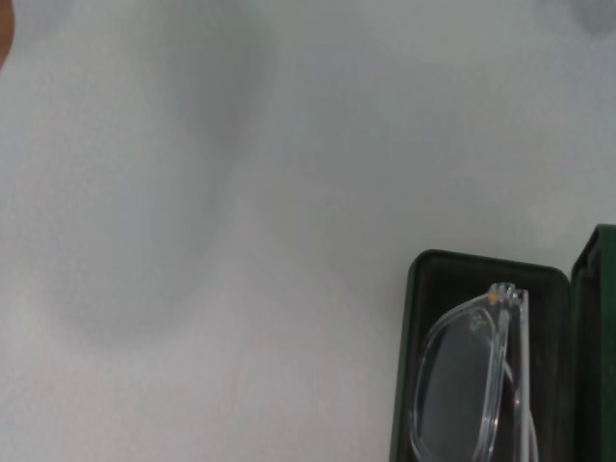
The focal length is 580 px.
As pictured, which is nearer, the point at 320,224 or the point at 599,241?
the point at 599,241

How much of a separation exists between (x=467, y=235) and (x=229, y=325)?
11.4cm

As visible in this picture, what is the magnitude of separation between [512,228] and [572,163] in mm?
44

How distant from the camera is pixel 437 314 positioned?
0.804 ft

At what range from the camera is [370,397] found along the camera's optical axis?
0.801ft

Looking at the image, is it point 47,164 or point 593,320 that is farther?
point 47,164

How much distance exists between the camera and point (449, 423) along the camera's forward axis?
22.8 centimetres

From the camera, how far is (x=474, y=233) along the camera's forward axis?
0.265 meters

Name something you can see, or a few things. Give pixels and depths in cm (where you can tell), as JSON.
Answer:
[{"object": "glasses", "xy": [471, 385]}, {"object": "case", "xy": [405, 365], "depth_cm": 24.0}]

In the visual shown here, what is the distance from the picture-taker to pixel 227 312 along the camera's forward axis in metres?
0.251

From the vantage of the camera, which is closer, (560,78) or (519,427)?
(519,427)

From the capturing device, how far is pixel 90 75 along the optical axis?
281mm

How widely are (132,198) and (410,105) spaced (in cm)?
13.8

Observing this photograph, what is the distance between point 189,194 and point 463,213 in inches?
4.95

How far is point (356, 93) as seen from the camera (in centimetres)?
28.4

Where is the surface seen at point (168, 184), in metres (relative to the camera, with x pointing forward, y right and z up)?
(0.267, -0.067, 0.022)

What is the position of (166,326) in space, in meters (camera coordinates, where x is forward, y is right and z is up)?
(0.248, -0.063, -0.040)

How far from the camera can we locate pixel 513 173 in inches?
10.80
